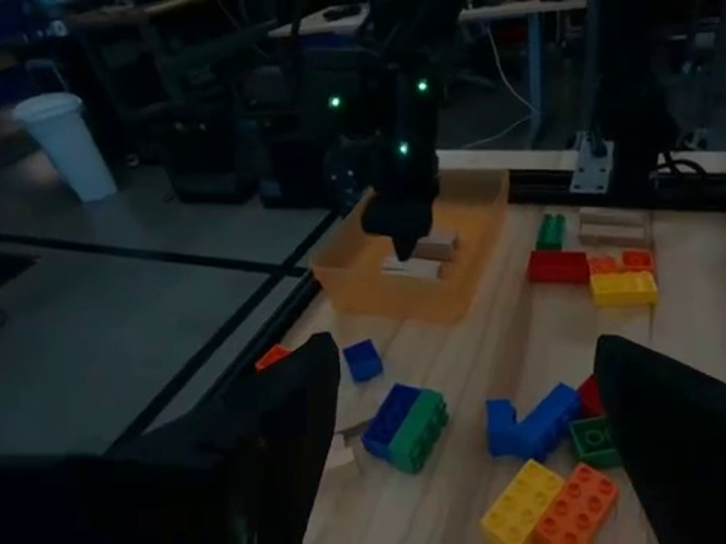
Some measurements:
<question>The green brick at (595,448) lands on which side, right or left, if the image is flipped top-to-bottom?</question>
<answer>Right</answer>
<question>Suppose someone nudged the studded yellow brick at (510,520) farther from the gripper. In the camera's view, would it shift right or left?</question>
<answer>Right</answer>
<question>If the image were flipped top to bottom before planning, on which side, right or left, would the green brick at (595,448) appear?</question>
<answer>Right</answer>
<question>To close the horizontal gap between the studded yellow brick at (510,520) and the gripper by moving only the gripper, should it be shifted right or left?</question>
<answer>Right</answer>
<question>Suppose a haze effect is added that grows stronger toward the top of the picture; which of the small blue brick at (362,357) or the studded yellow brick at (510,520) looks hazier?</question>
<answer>The small blue brick</answer>
